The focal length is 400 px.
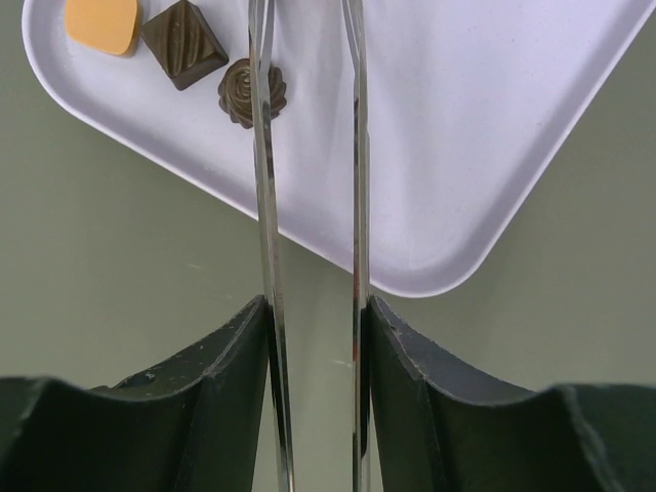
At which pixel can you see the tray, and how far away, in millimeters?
[461,154], 188 millimeters

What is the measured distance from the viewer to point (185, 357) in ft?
0.290

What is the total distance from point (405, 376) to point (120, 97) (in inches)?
6.77

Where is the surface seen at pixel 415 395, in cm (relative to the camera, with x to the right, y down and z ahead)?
(1.5, 2.5, 7.0)

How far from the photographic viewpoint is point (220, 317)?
203 mm

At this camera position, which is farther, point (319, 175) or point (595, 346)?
point (595, 346)

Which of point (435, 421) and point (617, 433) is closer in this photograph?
point (617, 433)

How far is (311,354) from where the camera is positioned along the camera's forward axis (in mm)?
209

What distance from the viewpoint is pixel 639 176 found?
0.195 metres

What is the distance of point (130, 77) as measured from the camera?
175mm

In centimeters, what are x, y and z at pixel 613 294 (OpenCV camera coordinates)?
(15.0, 2.4, 20.8)

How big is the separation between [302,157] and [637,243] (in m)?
0.175

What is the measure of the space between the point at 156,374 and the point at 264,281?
121 millimetres

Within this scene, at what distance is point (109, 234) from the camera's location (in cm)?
19.2

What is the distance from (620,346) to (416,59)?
0.186 meters

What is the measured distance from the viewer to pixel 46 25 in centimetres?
16.5

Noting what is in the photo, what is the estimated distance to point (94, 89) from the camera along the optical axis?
0.175 meters
